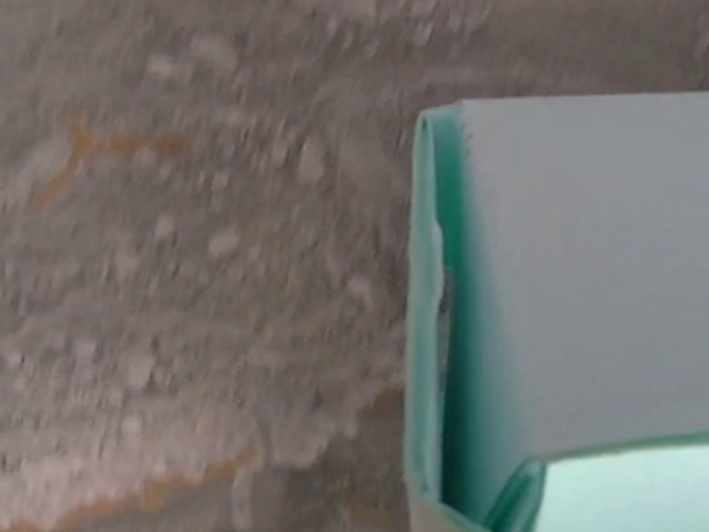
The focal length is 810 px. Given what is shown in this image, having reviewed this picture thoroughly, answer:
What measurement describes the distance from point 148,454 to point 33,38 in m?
0.059

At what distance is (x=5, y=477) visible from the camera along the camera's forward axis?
0.121 m

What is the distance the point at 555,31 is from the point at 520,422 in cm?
6.6

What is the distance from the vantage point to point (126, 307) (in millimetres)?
111

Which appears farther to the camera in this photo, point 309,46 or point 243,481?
point 243,481

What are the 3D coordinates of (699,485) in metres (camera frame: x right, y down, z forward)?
(0.046, 0.029, 0.101)

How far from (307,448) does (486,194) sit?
0.071 metres

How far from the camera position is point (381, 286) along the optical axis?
4.41 inches

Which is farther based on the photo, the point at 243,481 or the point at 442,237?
the point at 243,481

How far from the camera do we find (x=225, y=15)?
0.098 meters

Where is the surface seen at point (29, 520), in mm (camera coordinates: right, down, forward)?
(-49, 39, 125)

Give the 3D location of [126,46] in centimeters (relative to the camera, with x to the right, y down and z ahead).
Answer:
(-2.6, -2.5, 9.8)

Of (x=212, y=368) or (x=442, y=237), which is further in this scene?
(x=212, y=368)

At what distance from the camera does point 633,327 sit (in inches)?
2.03

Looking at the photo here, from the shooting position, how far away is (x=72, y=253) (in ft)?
0.355

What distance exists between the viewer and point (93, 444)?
0.393ft

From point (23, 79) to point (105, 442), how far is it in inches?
2.03

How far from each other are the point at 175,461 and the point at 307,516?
0.023m

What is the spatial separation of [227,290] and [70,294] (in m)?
0.020

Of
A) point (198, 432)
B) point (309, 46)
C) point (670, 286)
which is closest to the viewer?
point (670, 286)

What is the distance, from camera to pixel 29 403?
0.117 meters

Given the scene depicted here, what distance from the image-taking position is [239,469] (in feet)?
0.403

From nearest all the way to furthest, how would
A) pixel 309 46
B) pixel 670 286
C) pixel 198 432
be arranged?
pixel 670 286 < pixel 309 46 < pixel 198 432
